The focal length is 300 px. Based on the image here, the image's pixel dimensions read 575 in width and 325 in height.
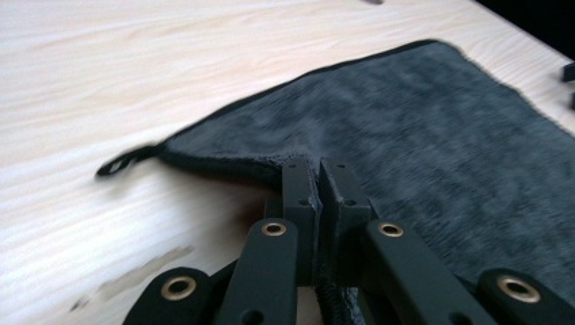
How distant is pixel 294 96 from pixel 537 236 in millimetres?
216

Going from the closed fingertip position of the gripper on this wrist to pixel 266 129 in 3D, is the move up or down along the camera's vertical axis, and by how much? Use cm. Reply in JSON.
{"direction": "up", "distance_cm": 3.3}

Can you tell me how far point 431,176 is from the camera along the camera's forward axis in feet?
0.760

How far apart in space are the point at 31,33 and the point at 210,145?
7.15 inches

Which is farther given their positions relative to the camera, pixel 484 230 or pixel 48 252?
pixel 484 230

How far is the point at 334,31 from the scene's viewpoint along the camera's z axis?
0.351m

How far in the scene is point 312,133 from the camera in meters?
0.233

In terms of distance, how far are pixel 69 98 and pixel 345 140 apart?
0.666 feet

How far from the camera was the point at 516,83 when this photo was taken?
0.380 m

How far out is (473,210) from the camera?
0.220 meters

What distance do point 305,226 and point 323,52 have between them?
0.276m

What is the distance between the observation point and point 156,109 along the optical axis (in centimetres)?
21.6

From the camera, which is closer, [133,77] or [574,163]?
[133,77]

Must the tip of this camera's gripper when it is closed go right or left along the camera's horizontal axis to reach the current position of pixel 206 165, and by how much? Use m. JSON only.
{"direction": "left", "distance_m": 0.059}

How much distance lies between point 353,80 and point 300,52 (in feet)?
0.211

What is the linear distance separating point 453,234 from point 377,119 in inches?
4.39

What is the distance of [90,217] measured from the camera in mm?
159

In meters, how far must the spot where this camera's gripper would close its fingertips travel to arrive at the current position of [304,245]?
0.037

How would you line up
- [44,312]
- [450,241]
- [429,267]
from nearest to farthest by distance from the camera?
1. [429,267]
2. [44,312]
3. [450,241]

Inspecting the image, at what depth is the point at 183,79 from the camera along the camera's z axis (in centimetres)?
24.2

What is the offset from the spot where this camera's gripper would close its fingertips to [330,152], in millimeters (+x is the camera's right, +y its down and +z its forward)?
(23, -15, 112)

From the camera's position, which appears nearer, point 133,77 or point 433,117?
point 133,77

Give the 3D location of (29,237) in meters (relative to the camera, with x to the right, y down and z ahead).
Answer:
(-0.130, 0.038, 0.147)

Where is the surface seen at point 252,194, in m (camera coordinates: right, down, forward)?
(-0.022, 0.020, 0.191)

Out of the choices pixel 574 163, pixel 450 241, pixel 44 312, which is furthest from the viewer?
pixel 574 163

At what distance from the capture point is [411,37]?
390mm

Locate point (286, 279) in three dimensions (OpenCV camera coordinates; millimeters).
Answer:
(0, 22, 55)
